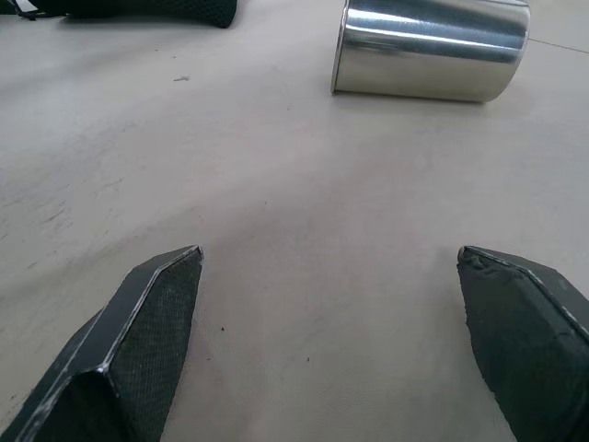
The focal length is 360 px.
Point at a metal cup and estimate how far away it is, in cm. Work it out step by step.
Position in the image: (448, 50)
Endpoints: (337, 50), (524, 50)
Size in the image = 524 − 337 = 187 px
Physical size ≈ 8.5 cm
Depth = focal length × physical size ÷ size in the image = 360 × 8.5 ÷ 187 = 16.4 cm
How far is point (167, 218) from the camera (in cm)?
12.4
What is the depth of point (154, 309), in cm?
6.8
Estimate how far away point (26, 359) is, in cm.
8.9
